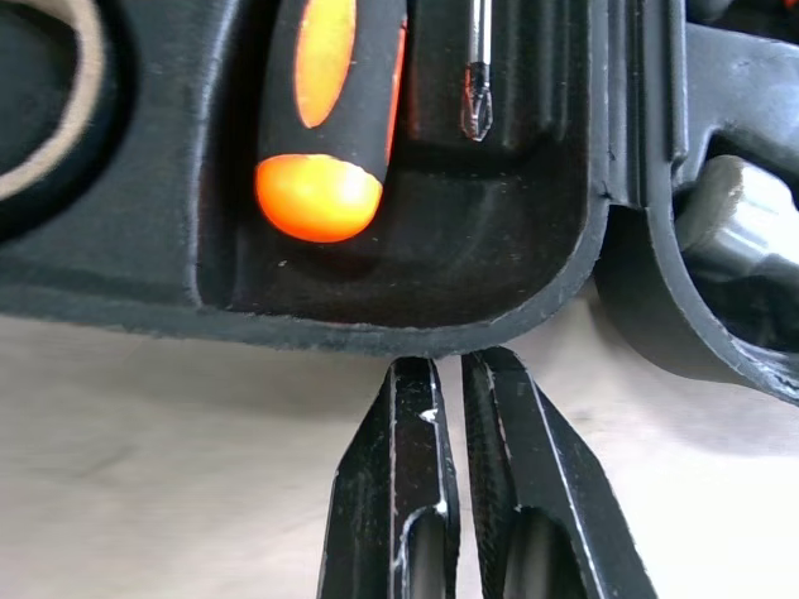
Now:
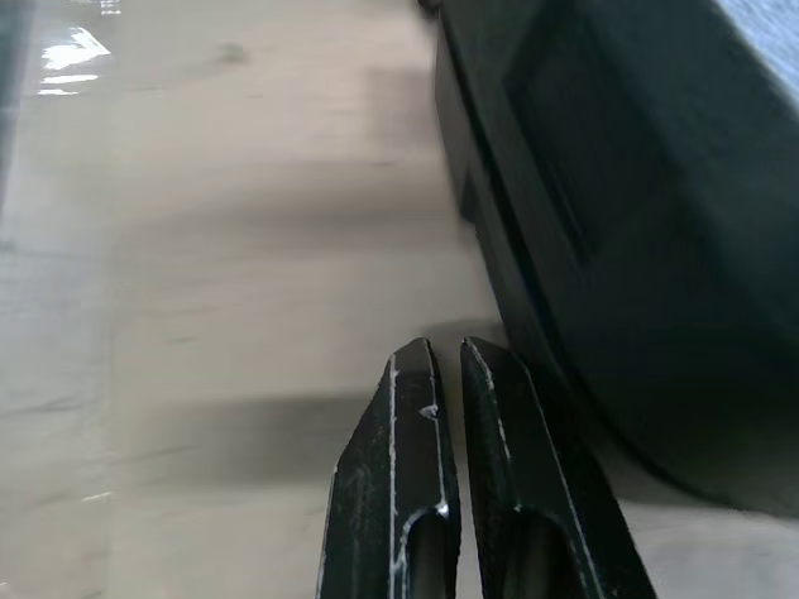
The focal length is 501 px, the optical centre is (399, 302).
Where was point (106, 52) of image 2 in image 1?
out of view
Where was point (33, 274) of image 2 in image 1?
out of view
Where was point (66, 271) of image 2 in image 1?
out of view
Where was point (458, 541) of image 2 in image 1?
on the gripper
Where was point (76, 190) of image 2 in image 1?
out of view
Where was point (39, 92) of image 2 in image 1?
out of view
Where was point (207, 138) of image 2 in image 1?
out of view
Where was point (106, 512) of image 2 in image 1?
out of view
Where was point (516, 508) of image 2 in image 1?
on the gripper
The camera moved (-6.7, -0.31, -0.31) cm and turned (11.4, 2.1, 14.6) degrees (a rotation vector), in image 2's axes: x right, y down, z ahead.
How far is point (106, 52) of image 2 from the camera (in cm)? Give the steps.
Match in image 1: out of view, so can't triangulate
Depth ≈ 12.7 cm
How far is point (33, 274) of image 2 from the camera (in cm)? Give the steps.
Match in image 1: out of view, so can't triangulate
Depth ≈ 9.9 cm
